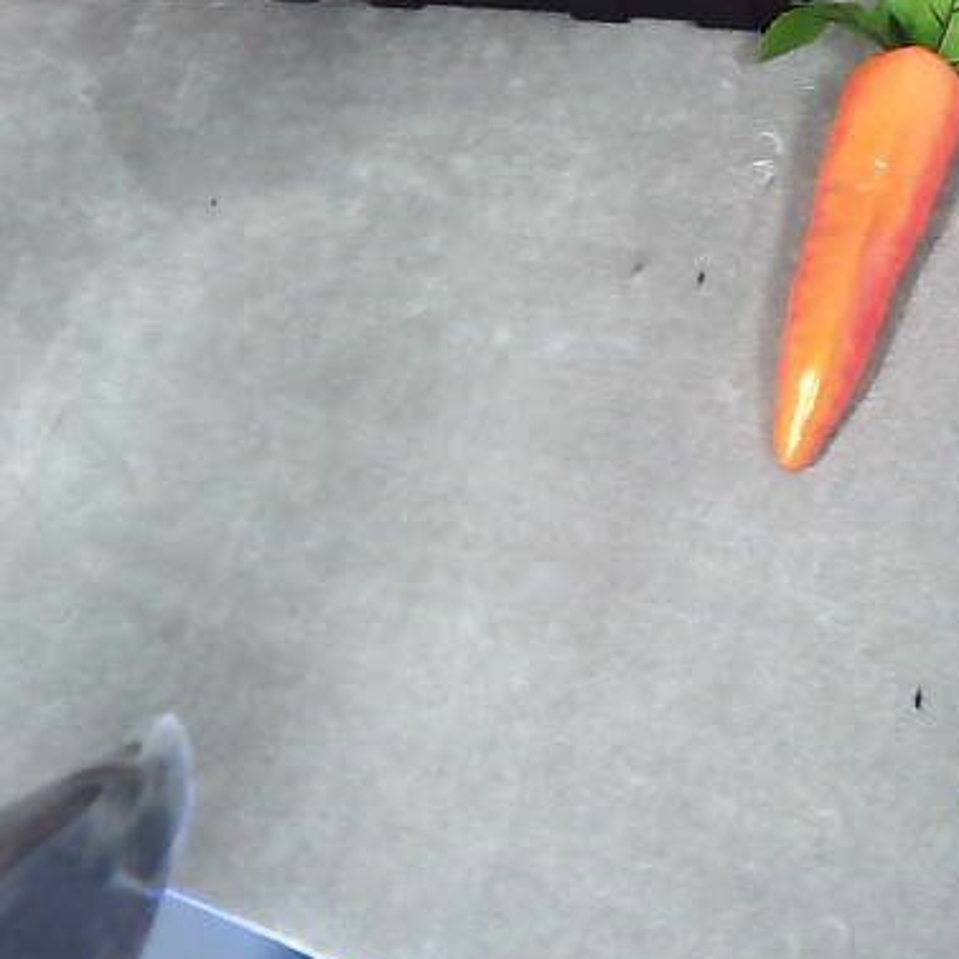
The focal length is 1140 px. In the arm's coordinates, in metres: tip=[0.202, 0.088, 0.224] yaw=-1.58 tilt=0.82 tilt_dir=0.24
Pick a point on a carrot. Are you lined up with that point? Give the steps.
Carrot: pixel (863, 248)
Where the gripper would land if lowered straight down: (770, 931)
Error right in the image ≈ 0.044 m
Error up in the image ≈ 0.200 m
Image right, in the arm's axes = (cos(yaw), sin(yaw)) = (cos(-1.58), sin(-1.58)) = (-0.009, -1.000)
Image up, in the arm's axes = (-sin(yaw), cos(yaw)) = (1.000, -0.009)
Move = error right × image right + error up × image up = 0.044 × (-0.009, -1.000) + 0.200 × (1.000, -0.009) = (0.200, -0.046) m
Target = tip + move = (0.202, 0.088) + (0.200, -0.046) = (0.402, 0.042) m
Length of the move = √(0.200² + (-0.046)²) = 0.205 m
Lined up (within 0.02 m)? 0.205 ≥ 0.02, so no
